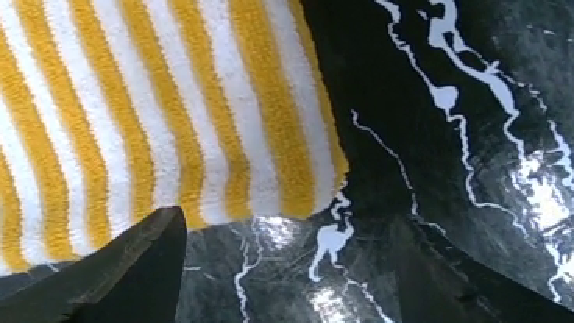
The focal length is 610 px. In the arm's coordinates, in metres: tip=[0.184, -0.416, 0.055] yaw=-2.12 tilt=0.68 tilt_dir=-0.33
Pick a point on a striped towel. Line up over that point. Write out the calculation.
Striped towel: at (52, 38)
Going straight down, the gripper lands at: (298, 211)
Gap right in the image: about -0.074 m
Gap up in the image: about 0.045 m
Image right, in the arm's axes = (cos(yaw), sin(yaw)) = (cos(-2.12), sin(-2.12)) = (-0.522, -0.853)
Image up, in the arm's axes = (-sin(yaw), cos(yaw)) = (0.853, -0.522)
Move = gap right * image right + gap up * image up = -0.074 * (-0.522, -0.853) + 0.045 * (0.853, -0.522) = (0.077, 0.040) m
Goal = tip + move = (0.184, -0.416) + (0.077, 0.040) = (0.261, -0.376) m
Length of the move = sqrt(0.077^2 + 0.040^2) = 0.087 m
Lined up before moving (within 0.02 m)? 0.087 >= 0.02, so no
